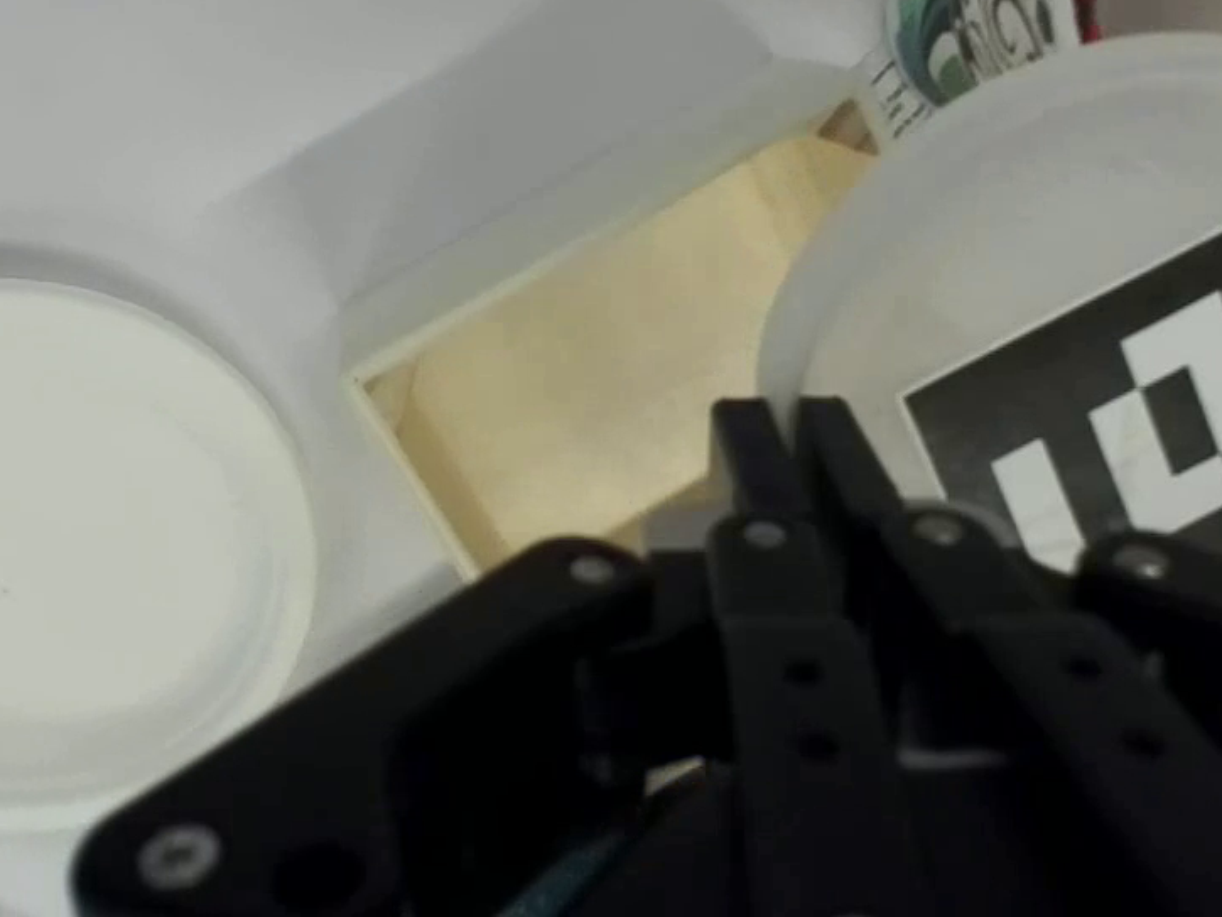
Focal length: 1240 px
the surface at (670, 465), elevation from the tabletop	0.0 in
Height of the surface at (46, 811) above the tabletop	0.6 in
